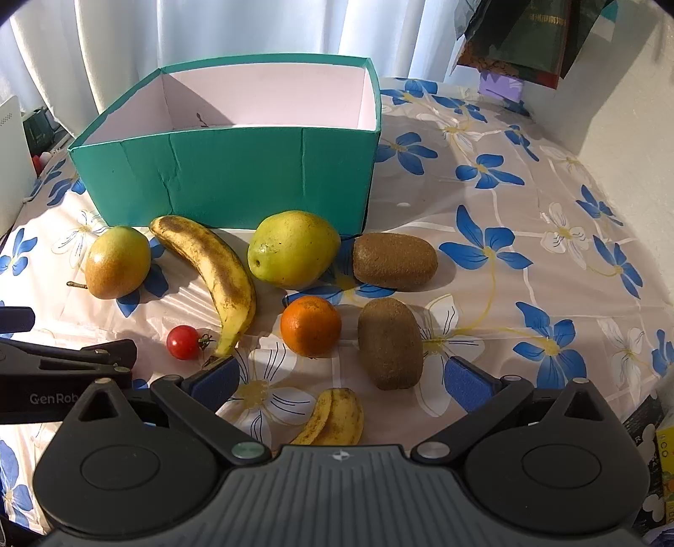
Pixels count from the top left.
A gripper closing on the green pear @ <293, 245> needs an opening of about 5.8 centimeters.
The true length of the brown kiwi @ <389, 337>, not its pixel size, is 6.4 centimeters.
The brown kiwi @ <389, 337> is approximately 4.3 centimeters in width.
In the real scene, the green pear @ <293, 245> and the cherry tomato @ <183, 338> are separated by 10.3 centimeters, point to point.
